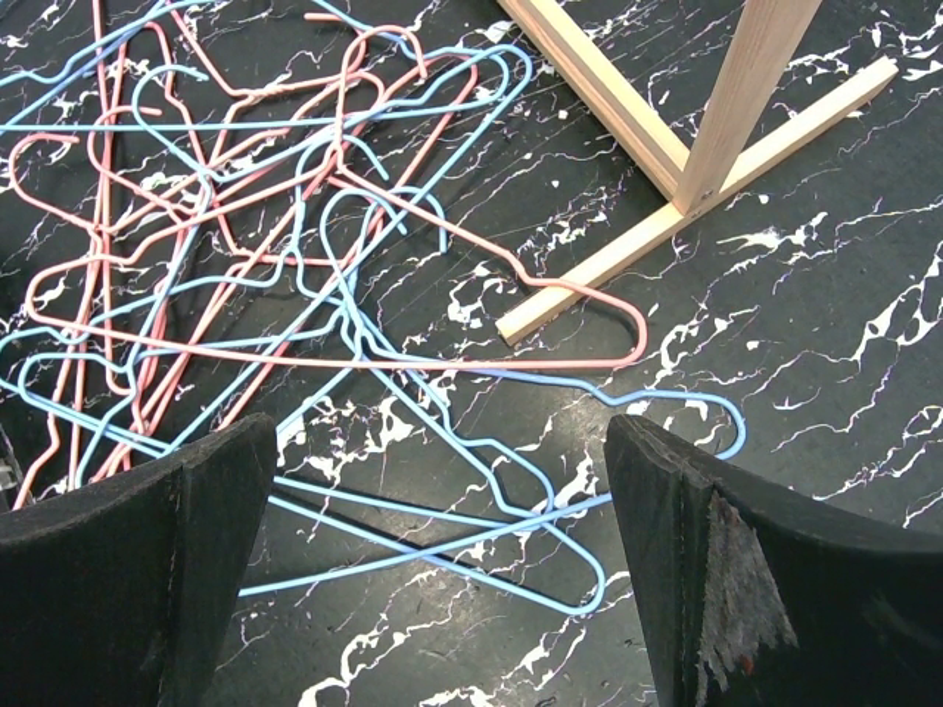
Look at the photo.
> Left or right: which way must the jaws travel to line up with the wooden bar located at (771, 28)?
right
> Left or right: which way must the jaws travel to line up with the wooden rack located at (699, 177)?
right
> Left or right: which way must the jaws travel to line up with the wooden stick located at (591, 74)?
right
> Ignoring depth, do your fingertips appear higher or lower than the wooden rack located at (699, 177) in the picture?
lower
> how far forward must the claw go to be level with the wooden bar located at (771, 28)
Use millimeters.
124 millimeters
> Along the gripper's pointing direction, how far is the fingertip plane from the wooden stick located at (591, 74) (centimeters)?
25.9 centimeters
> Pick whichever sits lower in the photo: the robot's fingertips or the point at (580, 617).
the point at (580, 617)
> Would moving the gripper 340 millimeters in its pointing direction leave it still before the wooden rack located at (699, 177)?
no
